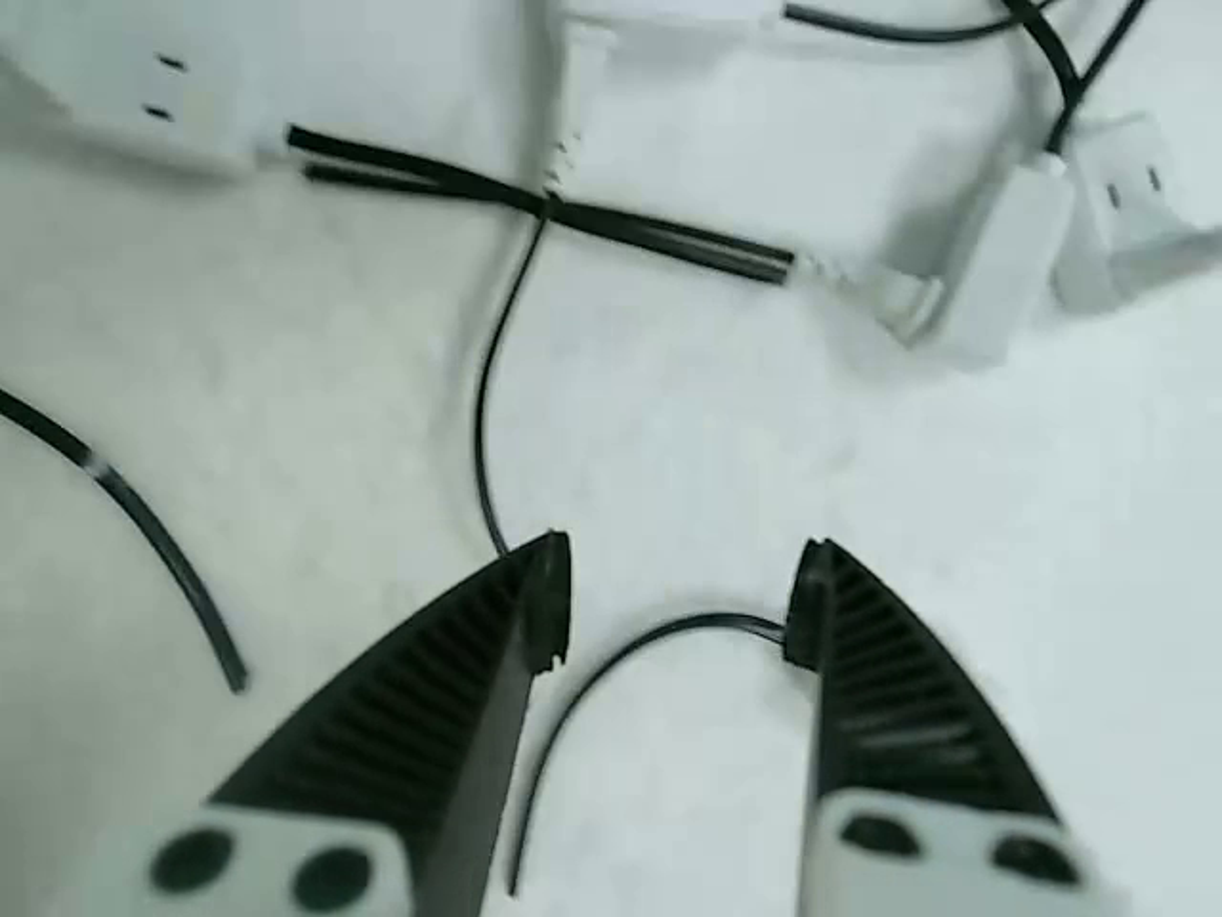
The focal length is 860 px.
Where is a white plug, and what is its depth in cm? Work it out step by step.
Pixel: (1131, 247)
Endpoints: (1086, 128), (1151, 289)
Apparent size = √((1151 - 1086)² + (289 - 128)²) = 174 px
Physical size ≈ 4.7 cm
Distance = focal length · physical size / apparent size = 860 · 4.7 / 174 = 23.2 cm
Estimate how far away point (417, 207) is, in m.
0.23
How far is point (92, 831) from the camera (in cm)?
22.7
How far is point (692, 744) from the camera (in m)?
0.24
